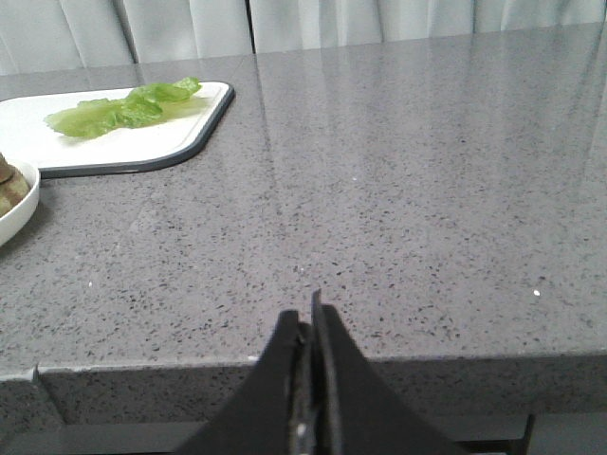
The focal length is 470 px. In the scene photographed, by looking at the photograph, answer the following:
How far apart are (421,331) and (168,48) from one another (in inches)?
27.15

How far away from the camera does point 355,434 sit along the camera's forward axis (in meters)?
0.07

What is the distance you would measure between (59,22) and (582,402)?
0.82 metres

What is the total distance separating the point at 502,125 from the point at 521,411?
0.26m

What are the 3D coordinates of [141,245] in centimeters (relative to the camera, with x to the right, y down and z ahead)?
(-9.6, 1.8, 28.2)

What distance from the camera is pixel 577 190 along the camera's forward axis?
29.0 cm

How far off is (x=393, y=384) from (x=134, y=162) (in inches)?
10.81

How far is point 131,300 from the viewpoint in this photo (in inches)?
9.39

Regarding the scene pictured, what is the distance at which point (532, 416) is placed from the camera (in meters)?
0.20

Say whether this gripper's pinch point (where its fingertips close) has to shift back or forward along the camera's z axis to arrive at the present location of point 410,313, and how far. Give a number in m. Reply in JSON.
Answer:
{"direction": "forward", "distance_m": 0.095}

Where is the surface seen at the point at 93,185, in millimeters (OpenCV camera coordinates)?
(-161, -24, 365)

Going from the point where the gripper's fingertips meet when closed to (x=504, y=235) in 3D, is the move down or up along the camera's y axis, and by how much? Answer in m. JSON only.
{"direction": "up", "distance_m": 0.022}

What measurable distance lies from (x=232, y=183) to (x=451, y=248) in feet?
0.55

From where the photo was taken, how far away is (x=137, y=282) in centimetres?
25.1

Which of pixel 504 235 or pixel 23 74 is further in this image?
pixel 23 74

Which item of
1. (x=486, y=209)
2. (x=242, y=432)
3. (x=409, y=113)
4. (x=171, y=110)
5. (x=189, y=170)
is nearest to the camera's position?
(x=242, y=432)

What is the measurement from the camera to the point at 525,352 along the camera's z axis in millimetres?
187

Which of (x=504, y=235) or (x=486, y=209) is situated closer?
(x=504, y=235)

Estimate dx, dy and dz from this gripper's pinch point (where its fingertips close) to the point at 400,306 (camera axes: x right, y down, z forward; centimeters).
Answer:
(4.3, 1.0, 9.9)

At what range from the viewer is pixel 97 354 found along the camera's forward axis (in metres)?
0.21

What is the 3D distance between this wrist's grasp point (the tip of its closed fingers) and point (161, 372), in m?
0.11

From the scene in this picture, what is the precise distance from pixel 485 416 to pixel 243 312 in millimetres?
116

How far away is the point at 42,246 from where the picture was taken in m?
0.29

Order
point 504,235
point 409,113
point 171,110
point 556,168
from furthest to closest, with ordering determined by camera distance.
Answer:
point 171,110 > point 409,113 > point 556,168 > point 504,235

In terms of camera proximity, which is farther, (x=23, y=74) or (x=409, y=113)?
(x=23, y=74)

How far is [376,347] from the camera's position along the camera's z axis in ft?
0.65

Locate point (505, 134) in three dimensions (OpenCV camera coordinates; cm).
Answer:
(16.3, -6.5, 37.3)
